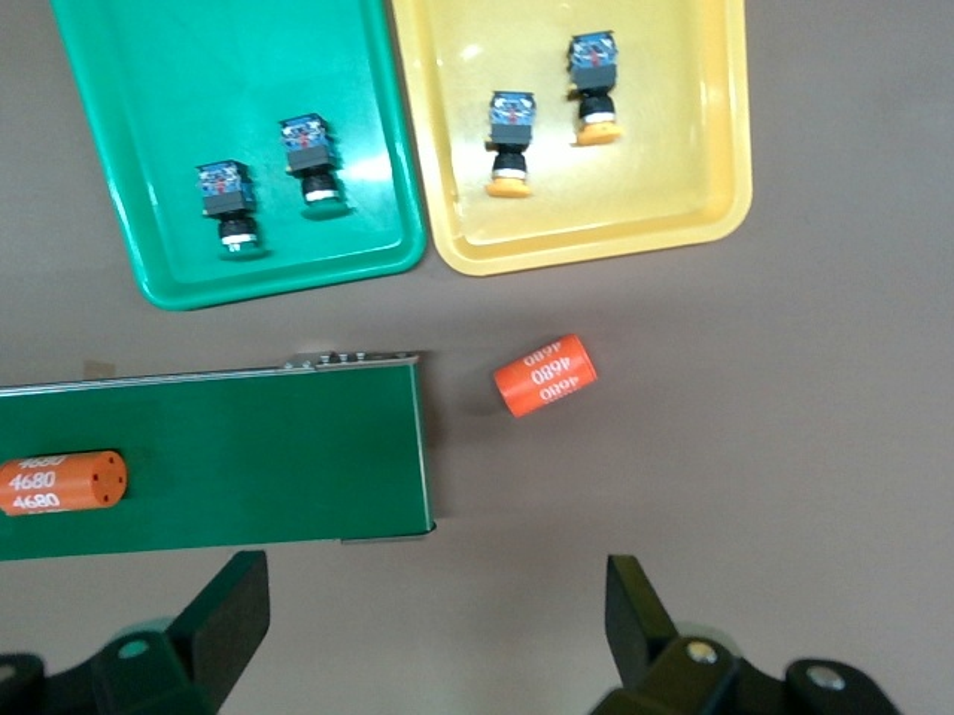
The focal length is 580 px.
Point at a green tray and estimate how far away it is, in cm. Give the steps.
Pixel: (151, 90)
Edge pixels: (100, 159), (403, 105)
Apparent span = √((403 - 100)² + (159 - 105)²) = 308 px
Actual span ≈ 25.4 cm
Distance = focal length · actual span / apparent span = 580 · 25.4 / 308 = 47.8 cm
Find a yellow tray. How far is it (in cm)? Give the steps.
Pixel: (671, 149)
Edge pixels: (416, 138), (748, 124)
Apparent span = √((748 - 416)² + (138 - 124)²) = 332 px
Actual span ≈ 26.5 cm
Distance = focal length · actual span / apparent span = 580 · 26.5 / 332 = 46.3 cm
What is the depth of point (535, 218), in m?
0.502
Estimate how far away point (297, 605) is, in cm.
59.1
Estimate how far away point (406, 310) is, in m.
0.521
